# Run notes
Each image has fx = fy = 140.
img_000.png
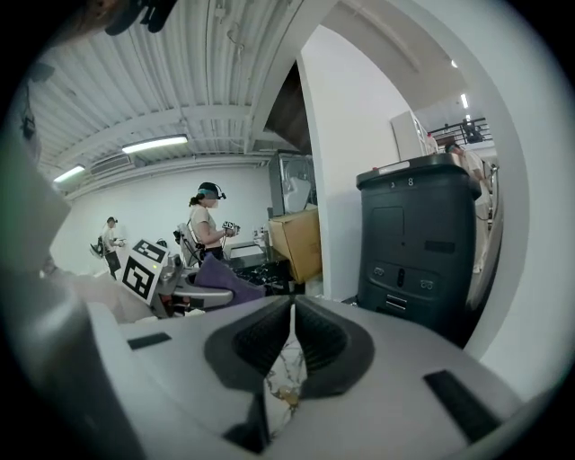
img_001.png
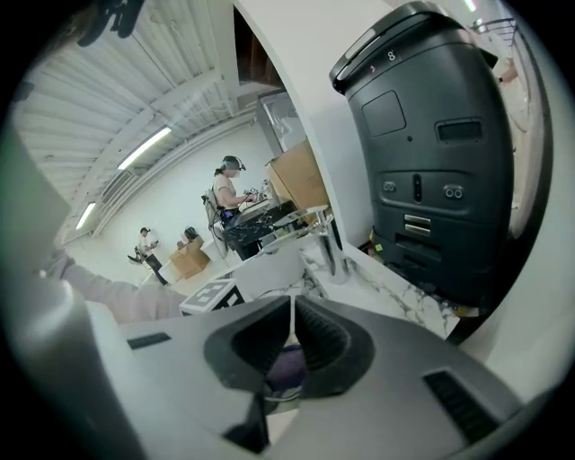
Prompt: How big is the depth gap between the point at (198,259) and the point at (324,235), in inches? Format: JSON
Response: {"result_in": 95.6}

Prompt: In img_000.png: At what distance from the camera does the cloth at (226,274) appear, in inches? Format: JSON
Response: {"result_in": 9.0}

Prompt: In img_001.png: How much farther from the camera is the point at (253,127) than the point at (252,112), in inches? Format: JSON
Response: {"result_in": 15.0}

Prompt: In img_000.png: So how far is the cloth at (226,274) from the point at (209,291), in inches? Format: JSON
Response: {"result_in": 1.7}

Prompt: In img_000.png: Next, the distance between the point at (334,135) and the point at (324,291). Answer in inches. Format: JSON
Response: {"result_in": 43.2}

